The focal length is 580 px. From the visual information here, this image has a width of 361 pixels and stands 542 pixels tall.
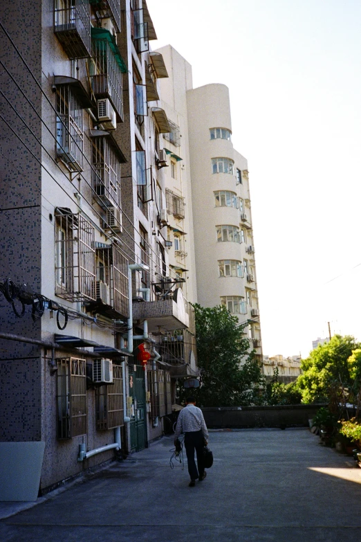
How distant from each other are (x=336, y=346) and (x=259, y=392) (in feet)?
30.6

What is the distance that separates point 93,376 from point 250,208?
42.2 metres

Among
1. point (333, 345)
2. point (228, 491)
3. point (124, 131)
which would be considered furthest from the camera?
point (333, 345)

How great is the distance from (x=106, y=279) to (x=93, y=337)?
1.96 m

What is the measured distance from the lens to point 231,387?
31.3 m

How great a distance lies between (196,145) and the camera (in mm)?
43250

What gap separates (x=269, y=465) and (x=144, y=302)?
257 inches

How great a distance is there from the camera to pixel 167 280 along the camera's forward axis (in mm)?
23562

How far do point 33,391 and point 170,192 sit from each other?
28086mm

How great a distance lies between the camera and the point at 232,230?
42156mm

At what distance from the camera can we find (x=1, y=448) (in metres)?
9.74

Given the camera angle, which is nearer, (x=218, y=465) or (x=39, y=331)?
(x=39, y=331)

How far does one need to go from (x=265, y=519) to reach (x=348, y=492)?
237cm

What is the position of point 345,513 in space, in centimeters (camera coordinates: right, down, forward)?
(221, 325, 773)

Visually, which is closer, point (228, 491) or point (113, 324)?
point (228, 491)

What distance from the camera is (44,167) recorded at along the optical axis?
35.9 ft

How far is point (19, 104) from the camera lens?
11094 millimetres

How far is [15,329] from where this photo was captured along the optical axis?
33.8 ft

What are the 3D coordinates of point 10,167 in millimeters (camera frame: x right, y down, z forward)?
(-3245, -1975, 10961)

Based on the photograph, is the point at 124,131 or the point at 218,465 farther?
the point at 124,131

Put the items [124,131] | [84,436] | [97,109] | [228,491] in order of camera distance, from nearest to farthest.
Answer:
[228,491]
[84,436]
[97,109]
[124,131]

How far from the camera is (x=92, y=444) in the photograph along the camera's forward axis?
1293 cm

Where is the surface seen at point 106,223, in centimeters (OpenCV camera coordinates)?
(-199, -126, 1541)
